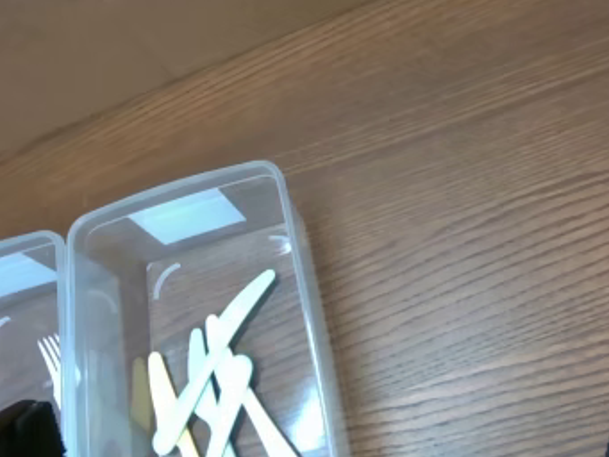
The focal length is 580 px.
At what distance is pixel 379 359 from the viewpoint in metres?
0.462

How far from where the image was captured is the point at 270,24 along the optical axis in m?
0.584

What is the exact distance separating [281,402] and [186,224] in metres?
0.170

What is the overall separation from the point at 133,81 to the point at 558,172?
42.9cm

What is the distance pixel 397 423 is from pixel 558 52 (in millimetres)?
348

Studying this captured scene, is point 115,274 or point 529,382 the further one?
point 115,274

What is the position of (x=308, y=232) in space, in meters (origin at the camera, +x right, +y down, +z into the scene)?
(0.004, 0.004, 0.521)

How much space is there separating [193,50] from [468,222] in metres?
0.328

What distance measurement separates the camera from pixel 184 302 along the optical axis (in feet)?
1.747

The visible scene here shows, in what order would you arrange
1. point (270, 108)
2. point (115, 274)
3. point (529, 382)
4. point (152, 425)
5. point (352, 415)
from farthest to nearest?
point (270, 108), point (115, 274), point (152, 425), point (352, 415), point (529, 382)

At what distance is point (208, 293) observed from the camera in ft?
1.732

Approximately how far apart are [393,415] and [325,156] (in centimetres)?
23.6

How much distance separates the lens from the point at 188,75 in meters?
0.625

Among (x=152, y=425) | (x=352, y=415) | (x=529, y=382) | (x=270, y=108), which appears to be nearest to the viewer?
(x=529, y=382)

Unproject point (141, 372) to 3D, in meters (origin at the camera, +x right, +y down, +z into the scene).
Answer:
(-0.143, 0.127, 0.521)

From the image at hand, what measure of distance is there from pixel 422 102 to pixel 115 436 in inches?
15.65

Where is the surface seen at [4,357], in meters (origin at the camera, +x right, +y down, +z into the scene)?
(-0.290, 0.125, 0.573)

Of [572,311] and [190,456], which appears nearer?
[572,311]

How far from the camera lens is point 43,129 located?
0.650 m

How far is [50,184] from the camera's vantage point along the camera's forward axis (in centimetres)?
63.3

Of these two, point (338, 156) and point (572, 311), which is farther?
point (338, 156)

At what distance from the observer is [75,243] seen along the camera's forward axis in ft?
1.546

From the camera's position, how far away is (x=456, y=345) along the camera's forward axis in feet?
1.467
